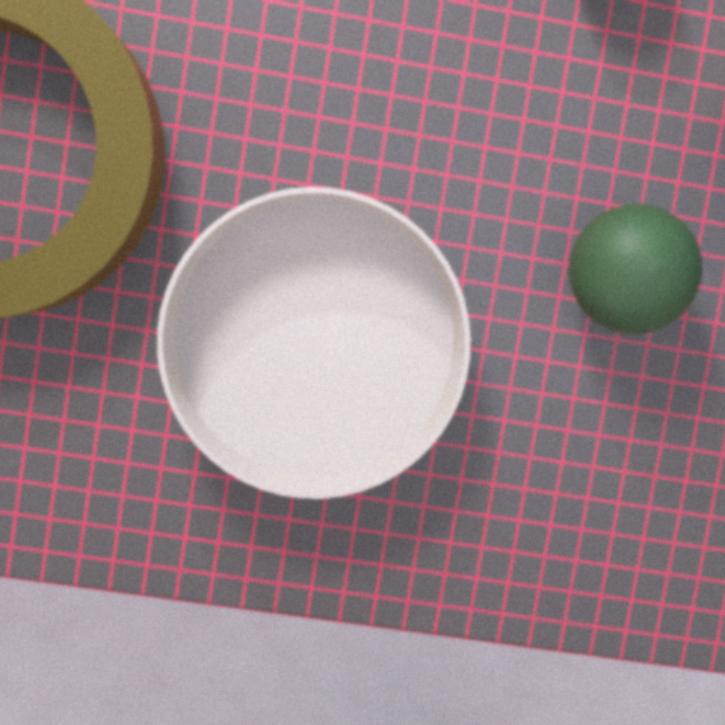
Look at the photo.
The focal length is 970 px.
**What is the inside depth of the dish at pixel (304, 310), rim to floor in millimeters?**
22

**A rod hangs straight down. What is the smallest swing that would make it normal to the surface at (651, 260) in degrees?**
8

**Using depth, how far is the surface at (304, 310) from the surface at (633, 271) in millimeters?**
109

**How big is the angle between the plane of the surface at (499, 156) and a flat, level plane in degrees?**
0

